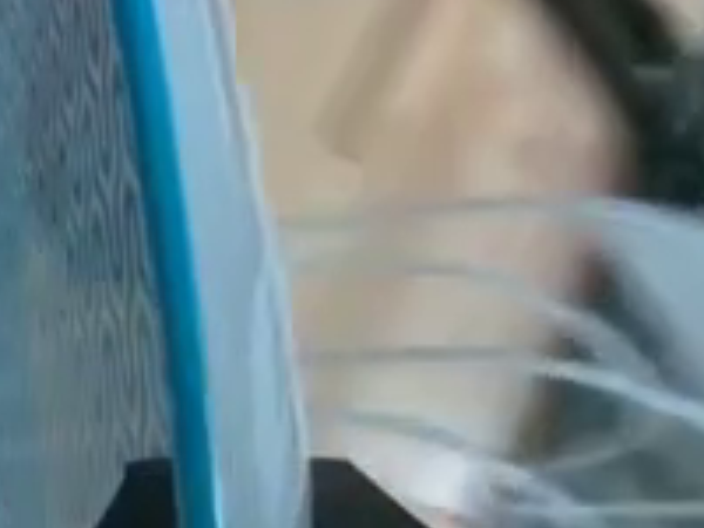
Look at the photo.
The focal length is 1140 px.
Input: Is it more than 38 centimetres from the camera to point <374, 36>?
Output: Yep
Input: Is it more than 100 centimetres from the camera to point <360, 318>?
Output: Nope
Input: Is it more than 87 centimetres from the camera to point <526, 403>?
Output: Nope
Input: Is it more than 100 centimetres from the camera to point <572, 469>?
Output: Nope
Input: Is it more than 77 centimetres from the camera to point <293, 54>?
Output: Nope
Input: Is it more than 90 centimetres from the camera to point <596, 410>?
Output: Nope
